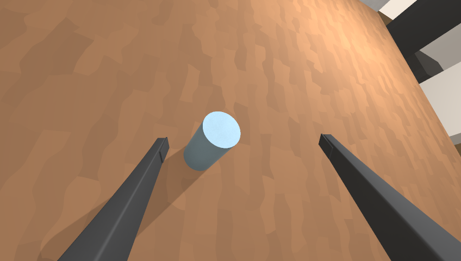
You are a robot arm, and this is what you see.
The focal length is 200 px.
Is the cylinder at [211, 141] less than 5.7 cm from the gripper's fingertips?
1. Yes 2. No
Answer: 1.
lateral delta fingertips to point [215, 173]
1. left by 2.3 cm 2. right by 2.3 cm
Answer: 1.
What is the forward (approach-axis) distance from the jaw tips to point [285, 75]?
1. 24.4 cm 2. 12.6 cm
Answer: 1.
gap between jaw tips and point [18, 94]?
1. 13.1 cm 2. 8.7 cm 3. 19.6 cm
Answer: 3.
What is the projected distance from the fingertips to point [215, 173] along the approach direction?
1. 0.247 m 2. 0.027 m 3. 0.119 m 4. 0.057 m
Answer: 4.
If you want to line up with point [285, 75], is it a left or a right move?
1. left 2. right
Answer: 2.
